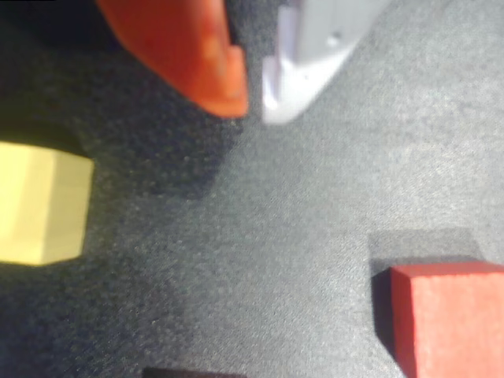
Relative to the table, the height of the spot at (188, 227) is 0.00 metres.
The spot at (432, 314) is 0.03 metres above the table.
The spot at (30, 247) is 0.03 metres above the table.
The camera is 0.16 metres above the table.
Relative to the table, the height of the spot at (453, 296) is 0.03 metres.
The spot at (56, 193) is 0.03 metres above the table.
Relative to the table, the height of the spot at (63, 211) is 0.02 metres.
